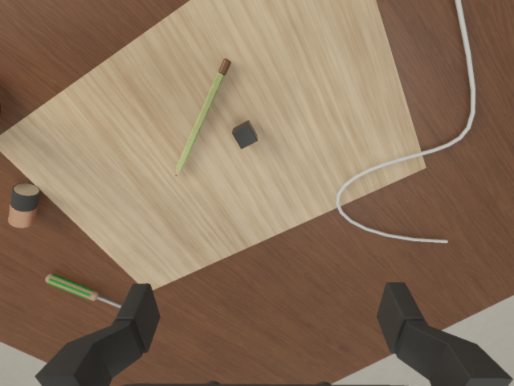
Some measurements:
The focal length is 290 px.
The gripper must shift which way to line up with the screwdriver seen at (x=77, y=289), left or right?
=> Should be left.
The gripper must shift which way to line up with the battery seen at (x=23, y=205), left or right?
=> Should be left.
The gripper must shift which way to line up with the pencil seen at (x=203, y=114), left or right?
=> Should be left.
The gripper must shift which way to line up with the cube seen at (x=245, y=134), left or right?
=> Should be left.
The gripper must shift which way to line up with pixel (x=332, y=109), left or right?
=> Should be right.
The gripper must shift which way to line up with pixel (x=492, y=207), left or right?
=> Should be right.
